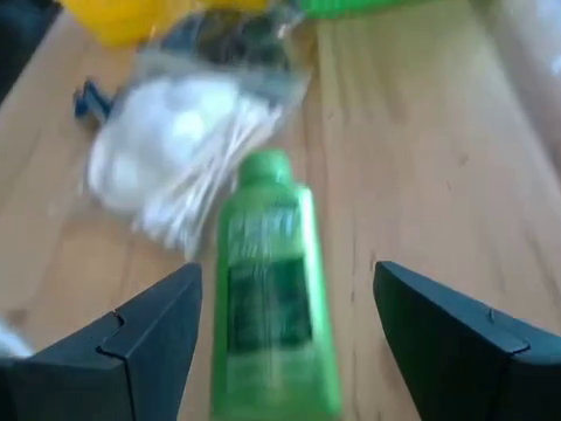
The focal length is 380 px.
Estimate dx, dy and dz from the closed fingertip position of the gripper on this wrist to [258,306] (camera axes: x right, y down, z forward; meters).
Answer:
(-0.011, 0.011, 0.005)

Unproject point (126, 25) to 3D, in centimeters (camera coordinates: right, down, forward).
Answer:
(-10.7, -12.9, 25.4)

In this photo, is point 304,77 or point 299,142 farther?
point 304,77

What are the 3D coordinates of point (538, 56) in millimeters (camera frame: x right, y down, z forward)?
(127, -76, 192)

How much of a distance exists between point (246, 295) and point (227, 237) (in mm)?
24

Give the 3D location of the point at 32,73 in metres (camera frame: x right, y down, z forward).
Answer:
(-0.189, -0.104, 0.273)

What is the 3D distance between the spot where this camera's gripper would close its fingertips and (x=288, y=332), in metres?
0.017

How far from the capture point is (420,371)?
8.4 cm

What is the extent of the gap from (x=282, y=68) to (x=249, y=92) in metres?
0.032

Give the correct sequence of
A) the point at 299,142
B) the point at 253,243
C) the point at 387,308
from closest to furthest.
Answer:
the point at 387,308, the point at 253,243, the point at 299,142

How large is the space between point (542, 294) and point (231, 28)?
0.198m

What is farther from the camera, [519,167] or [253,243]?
[519,167]

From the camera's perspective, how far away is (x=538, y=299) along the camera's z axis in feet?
0.415

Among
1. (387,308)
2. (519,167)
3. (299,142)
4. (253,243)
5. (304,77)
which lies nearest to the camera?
(387,308)

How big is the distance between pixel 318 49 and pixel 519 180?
0.132 metres

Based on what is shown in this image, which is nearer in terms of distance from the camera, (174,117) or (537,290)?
(537,290)

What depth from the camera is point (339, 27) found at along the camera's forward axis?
23.6cm

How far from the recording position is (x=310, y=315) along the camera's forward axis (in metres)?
0.113

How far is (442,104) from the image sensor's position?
0.184 meters

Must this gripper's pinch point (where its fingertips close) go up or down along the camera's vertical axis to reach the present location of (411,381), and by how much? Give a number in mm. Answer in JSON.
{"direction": "down", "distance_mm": 21}

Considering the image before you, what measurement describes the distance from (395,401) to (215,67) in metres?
0.172

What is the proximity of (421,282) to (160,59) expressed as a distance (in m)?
0.183

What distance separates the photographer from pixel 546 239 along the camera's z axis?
13.8 cm

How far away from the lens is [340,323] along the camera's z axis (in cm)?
13.2

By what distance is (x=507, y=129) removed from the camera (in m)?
0.169

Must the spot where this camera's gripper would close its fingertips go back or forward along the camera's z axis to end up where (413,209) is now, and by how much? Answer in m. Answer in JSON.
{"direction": "forward", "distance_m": 0.044}

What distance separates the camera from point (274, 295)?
0.116 meters
